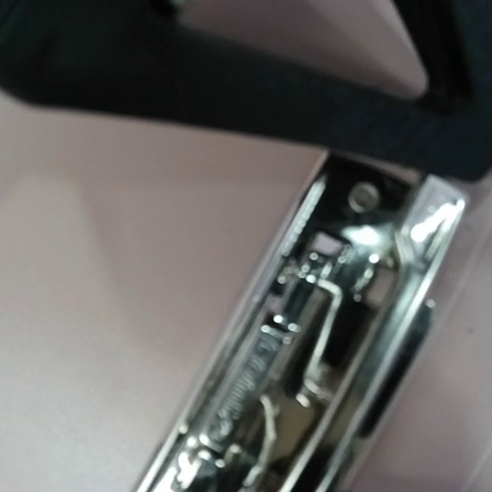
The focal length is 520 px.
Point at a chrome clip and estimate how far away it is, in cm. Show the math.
Position in the image: (317, 353)
Edges: (242, 308), (393, 393)
Apparent size = √((393 − 242)² + (393 − 308)²) = 173 px
True size ≈ 3.4 cm
Depth = focal length × true size / apparent size = 520 × 3.4 / 173 = 10.2 cm
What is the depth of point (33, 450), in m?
0.108
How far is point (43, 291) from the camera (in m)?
0.113
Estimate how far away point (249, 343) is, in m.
0.103
